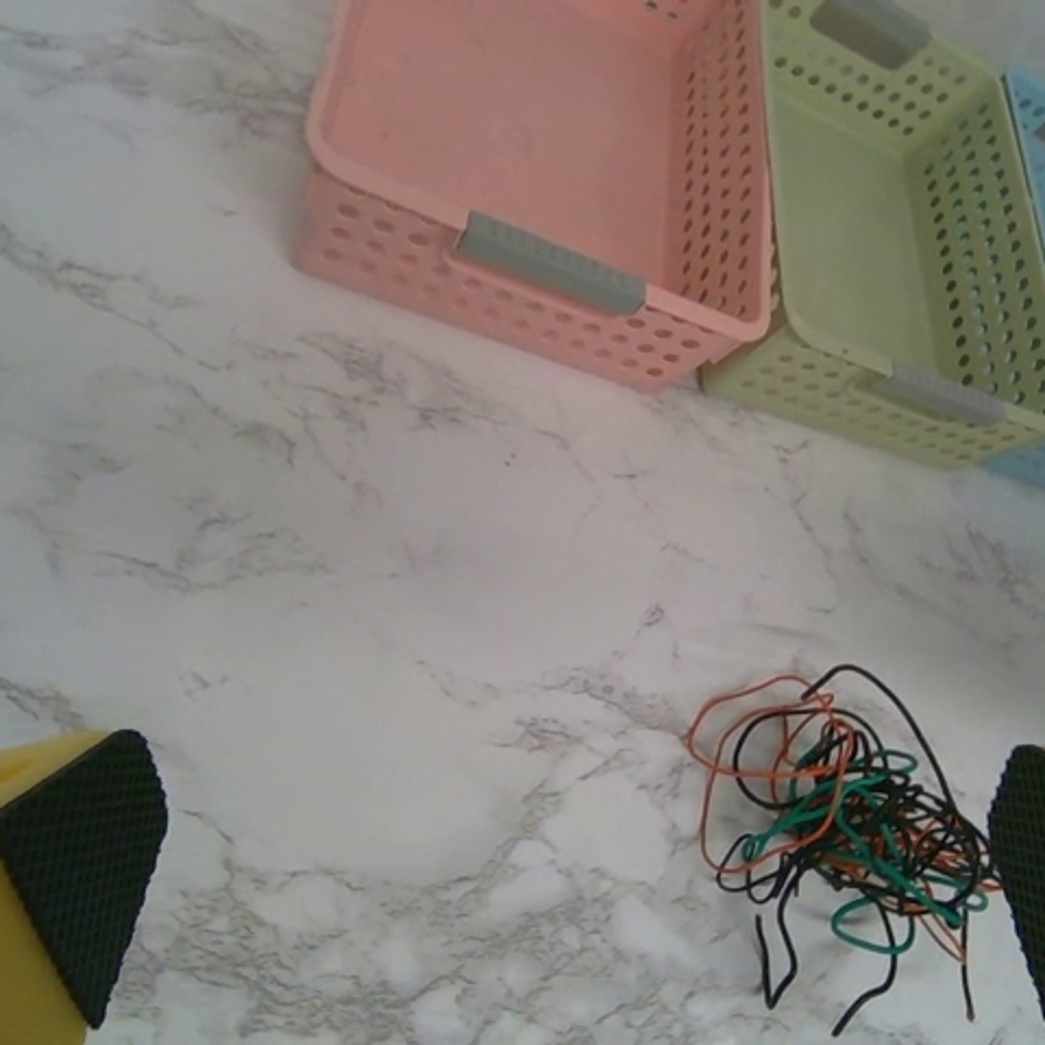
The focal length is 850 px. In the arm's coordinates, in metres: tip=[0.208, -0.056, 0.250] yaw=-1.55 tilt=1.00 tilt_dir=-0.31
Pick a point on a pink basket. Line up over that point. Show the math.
Pink basket: pixel (541, 175)
Going straight down, the gripper lands at: (265, 849)
Gap right in the image ≈ 0.091 m
Gap up in the image ≈ 0.345 m
Image right, in the arm's axes = (cos(yaw), sin(yaw)) = (cos(-1.55), sin(-1.55)) = (0.021, -1.000)
Image up, in the arm's axes = (-sin(yaw), cos(yaw)) = (1.000, 0.021)
Move = gap right × image right + gap up × image up = 0.091 × (0.021, -1.000) + 0.345 × (1.000, 0.021) = (0.347, -0.084) m
Target = tip + move = (0.208, -0.056) + (0.347, -0.084) = (0.555, -0.140) m
Distance to move = √(0.347² + (-0.084)²) = 0.357 m
Already lined up (within 0.02 m)? 0.357 ≥ 0.02, so no
